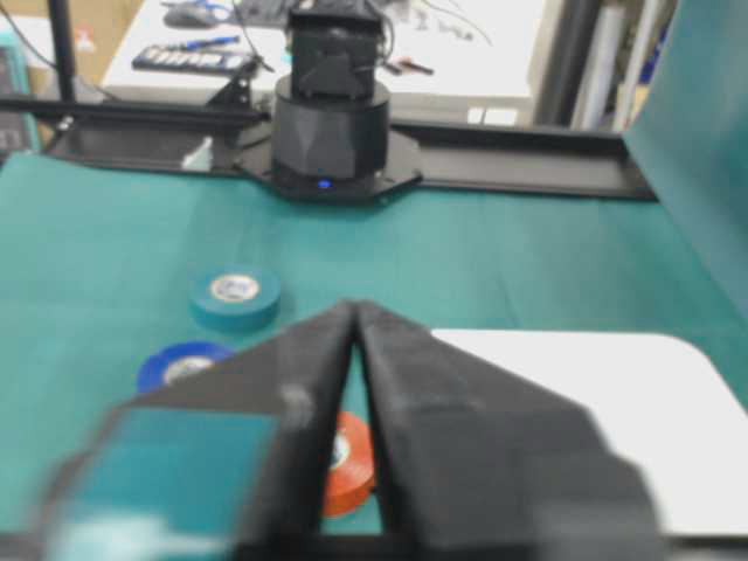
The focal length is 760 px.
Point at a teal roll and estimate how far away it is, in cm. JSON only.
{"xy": [235, 298], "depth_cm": 60.0}
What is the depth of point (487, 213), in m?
0.792
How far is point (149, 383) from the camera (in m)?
0.500
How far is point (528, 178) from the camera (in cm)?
87.6
